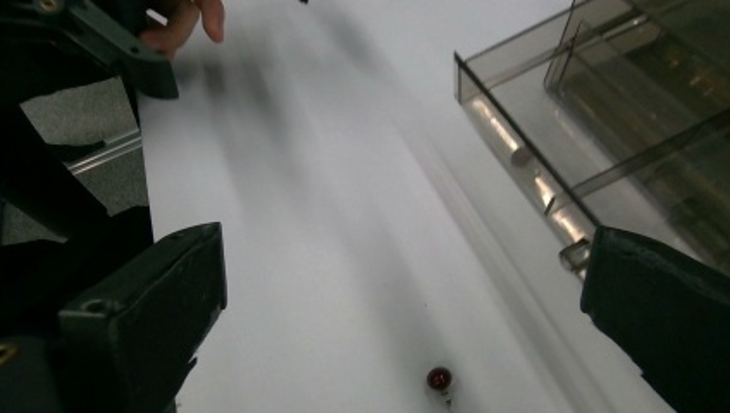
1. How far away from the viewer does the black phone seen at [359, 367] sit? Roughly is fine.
I can't find the black phone in this picture.
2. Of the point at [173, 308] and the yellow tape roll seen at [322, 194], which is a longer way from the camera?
No yellow tape roll in view, so I can't say.
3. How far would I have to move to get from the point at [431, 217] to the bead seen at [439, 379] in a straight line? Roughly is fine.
8 centimeters
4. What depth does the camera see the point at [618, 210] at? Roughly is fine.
19 centimeters
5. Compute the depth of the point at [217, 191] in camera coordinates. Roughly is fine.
24 centimeters
